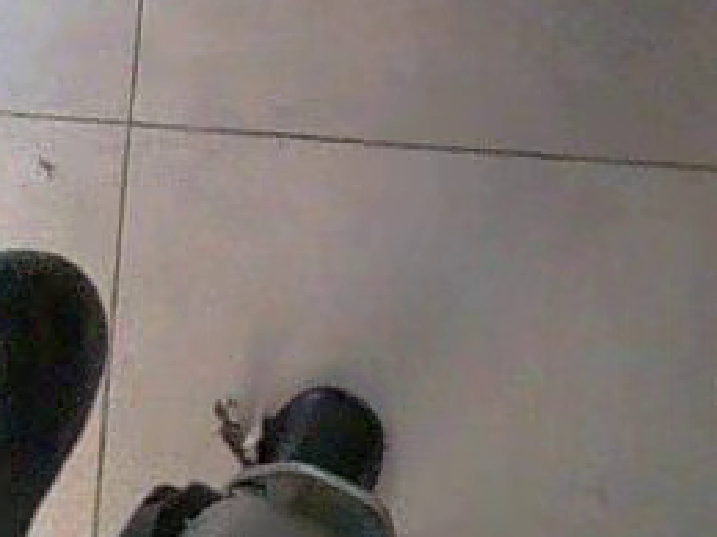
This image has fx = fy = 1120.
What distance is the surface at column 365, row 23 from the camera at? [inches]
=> Roughly 24.9 in.
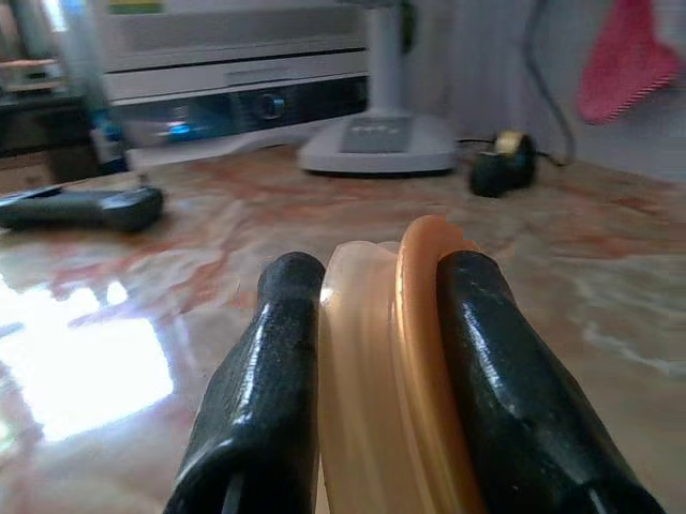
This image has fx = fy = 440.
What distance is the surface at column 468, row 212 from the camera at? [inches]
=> Roughly 19.2 in.
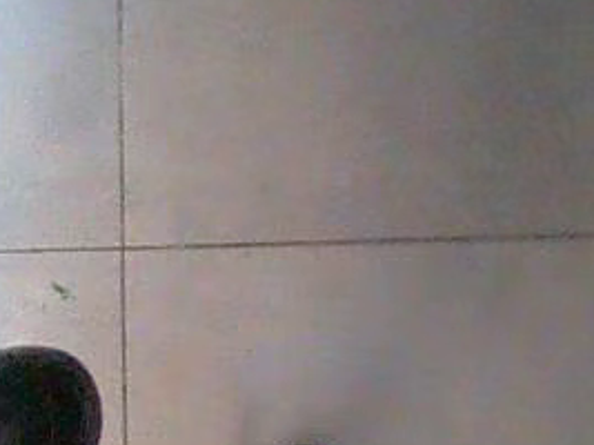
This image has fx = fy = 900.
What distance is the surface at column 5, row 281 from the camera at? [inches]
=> Roughly 25.4 in.
